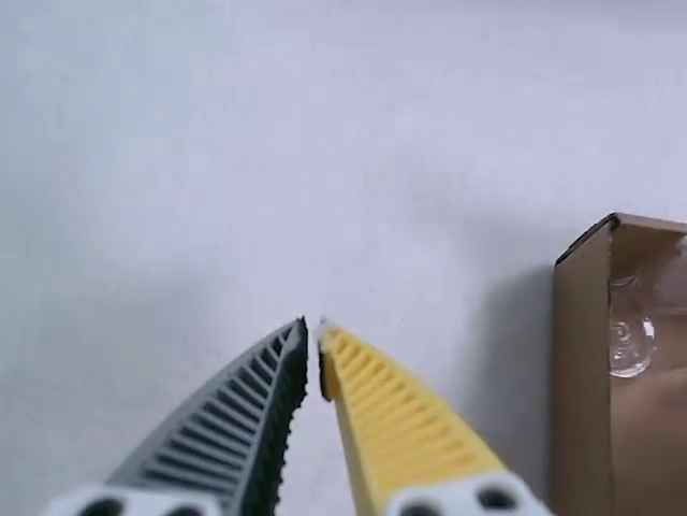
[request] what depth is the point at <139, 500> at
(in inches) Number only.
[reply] 2.9
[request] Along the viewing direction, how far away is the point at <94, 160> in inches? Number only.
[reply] 9.6
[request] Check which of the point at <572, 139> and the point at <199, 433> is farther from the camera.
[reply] point at <572, 139>
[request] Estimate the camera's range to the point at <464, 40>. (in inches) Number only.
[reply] 11.6
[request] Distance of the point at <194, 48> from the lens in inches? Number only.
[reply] 10.9
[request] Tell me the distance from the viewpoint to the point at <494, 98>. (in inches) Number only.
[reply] 10.9
